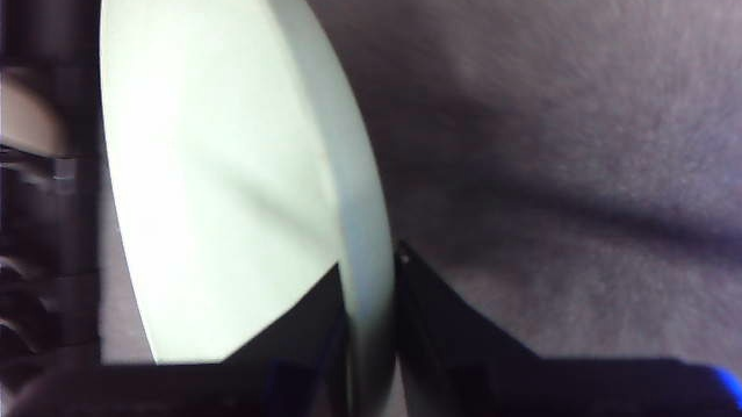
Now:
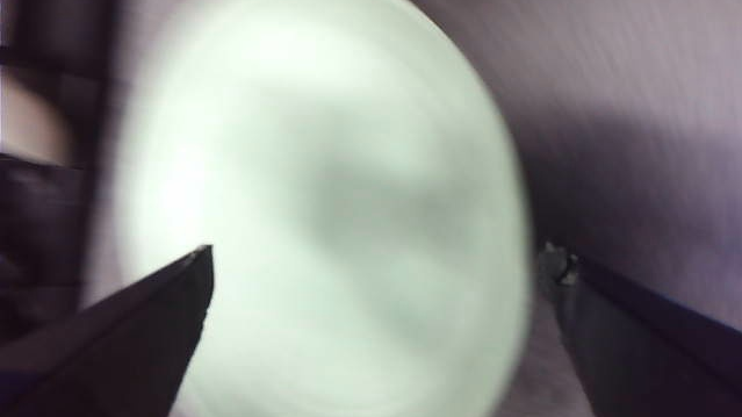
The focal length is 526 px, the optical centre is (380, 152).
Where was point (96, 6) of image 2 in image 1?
out of view
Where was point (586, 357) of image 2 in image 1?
on the gripper
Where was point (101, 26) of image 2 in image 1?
[85, 17]
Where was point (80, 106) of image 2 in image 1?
[73, 97]
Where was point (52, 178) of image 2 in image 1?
[54, 169]
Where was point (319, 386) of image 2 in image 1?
hidden
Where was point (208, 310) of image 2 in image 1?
on the gripper
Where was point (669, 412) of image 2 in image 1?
on the gripper
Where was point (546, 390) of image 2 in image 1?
on the gripper
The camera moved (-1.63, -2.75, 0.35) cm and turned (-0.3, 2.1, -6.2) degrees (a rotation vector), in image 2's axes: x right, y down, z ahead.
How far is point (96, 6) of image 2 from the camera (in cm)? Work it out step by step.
Same point in image 1: out of view, so can't triangulate
Estimated depth ≈ 29.5 cm
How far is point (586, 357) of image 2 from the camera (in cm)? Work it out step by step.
Same point in image 1: it moves with the camera, so can't triangulate
Estimated depth ≈ 8.0 cm
